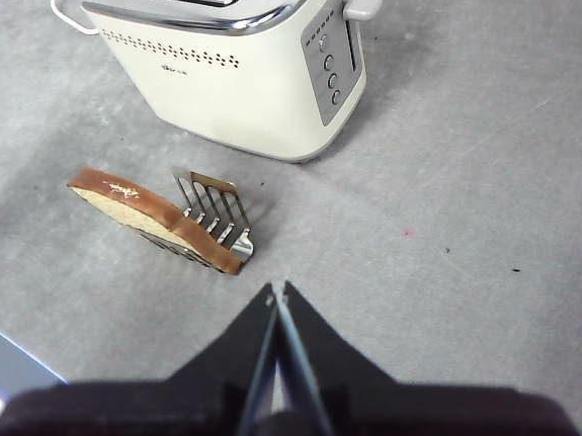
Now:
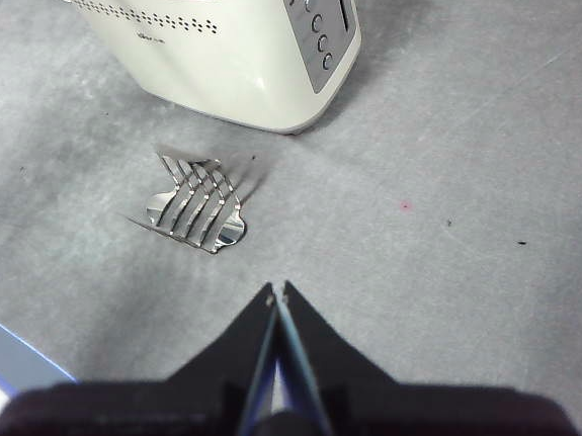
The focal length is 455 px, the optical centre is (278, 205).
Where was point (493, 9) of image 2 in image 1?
[487, 57]
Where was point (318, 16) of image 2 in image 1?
[330, 56]
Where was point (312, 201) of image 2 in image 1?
[318, 226]
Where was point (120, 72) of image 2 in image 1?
[136, 100]
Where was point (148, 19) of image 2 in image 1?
[174, 53]
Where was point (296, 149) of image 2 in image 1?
[303, 177]
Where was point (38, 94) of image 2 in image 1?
[55, 118]
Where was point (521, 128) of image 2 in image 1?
[514, 165]
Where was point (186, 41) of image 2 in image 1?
[208, 74]
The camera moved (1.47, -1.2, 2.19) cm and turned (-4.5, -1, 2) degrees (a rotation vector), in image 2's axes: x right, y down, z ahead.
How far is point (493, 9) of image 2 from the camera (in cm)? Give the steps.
Match in image 1: (487, 57)
Lens distortion: small
With the camera's turn undone = (487, 57) rotated by (4.5, 1, -2) degrees = (497, 7)
Parallax in x = 497 - 493 = 4 px, too small to triangulate
Depth by eye: about 44.9 cm
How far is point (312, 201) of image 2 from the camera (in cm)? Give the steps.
Match in image 1: (318, 226)
Lens distortion: small
With the camera's turn undone = (318, 226) rotated by (4.5, 1, -2) degrees = (326, 189)
Parallax in x = 326 - 312 = 14 px
Pixels from centre = 326 - 278 = 48 px
Depth = (focal length * move right - pixels from centre * move ahead) / parallax = (455 * 1.47 - 48 * 2.19) / 14 = (668.85 - 105.12) / 14 = 563.73 / 14 = 40.3 cm
